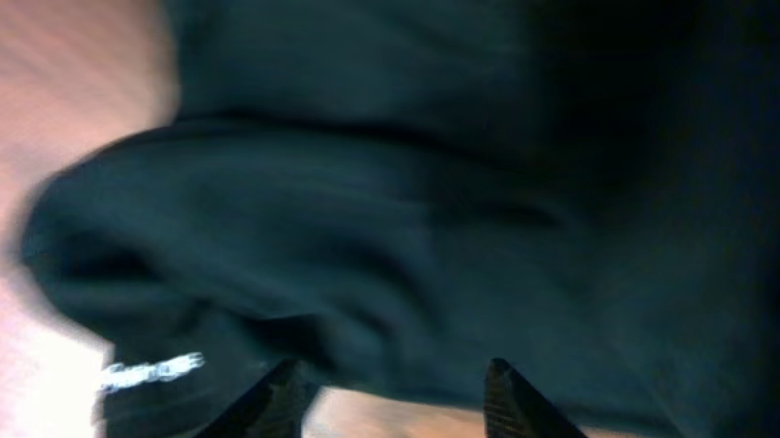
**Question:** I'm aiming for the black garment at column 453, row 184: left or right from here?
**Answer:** To bring the tool in line with the black garment at column 453, row 184, nudge it right.

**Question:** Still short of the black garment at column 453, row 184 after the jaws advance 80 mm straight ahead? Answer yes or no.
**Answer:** yes

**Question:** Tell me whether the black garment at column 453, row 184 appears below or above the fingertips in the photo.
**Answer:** The black garment at column 453, row 184 appears above the fingertips in the photo.

